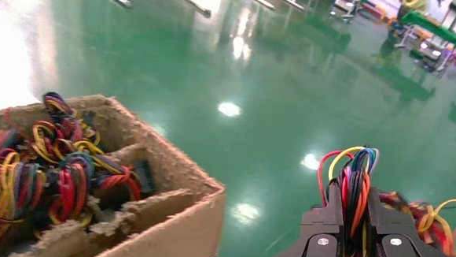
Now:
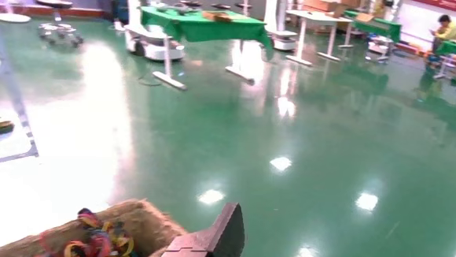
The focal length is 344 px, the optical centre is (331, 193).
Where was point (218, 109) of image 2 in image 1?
[169, 37]
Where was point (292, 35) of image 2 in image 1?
out of view
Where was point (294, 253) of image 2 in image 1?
[240, 194]
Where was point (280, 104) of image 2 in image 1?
[235, 44]
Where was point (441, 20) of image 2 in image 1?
out of view
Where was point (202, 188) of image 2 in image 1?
[147, 117]
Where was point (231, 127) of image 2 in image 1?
[182, 59]
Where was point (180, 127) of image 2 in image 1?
[124, 49]
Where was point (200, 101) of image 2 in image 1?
[148, 24]
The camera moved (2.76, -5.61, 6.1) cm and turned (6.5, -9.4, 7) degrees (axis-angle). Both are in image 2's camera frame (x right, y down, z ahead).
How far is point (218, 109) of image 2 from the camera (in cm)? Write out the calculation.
Match in image 1: (169, 37)
Lens distortion: small
With the camera's turn undone = (169, 37) rotated by (-6.5, 9.4, -7) degrees = (225, 105)
Disparity in x = 225 - 218 = 7 px, too small to triangulate
Depth ≈ 311.7 cm
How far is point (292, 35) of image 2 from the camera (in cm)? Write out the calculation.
Match in image 1: out of view, so can't triangulate
Depth ≈ 565.5 cm
